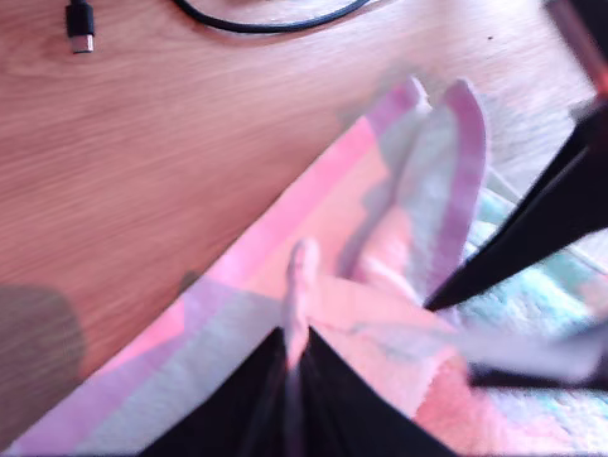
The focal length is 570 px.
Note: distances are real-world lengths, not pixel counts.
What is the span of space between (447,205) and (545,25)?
205mm

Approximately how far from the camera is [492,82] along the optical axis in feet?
1.095

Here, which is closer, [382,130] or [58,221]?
[58,221]

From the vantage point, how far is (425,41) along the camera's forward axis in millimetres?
333

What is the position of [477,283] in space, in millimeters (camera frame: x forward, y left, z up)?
(192, -57, -18)

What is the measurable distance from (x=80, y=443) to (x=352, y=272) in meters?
0.115

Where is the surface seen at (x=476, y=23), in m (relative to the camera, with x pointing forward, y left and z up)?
(0.360, -0.106, 0.127)

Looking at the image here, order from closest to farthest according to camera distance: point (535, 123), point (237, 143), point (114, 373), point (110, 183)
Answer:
point (114, 373), point (110, 183), point (237, 143), point (535, 123)

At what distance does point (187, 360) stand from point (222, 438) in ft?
0.364

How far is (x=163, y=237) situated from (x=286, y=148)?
7.5 centimetres

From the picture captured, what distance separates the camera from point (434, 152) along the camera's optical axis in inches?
10.68

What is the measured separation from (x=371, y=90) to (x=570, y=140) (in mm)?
116

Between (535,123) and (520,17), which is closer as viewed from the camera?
(535,123)

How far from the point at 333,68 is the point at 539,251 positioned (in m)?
0.156

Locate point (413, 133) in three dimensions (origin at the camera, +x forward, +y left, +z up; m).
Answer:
(0.280, -0.053, 0.046)

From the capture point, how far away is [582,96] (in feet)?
1.174

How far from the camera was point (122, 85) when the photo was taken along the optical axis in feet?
0.788

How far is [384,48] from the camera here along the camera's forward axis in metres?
0.316

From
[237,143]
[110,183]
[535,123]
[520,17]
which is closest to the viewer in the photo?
[110,183]

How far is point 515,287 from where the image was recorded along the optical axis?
247 mm

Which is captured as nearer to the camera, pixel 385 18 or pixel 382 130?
pixel 382 130

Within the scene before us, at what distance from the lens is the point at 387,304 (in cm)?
22.2

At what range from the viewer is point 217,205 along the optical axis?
0.227m
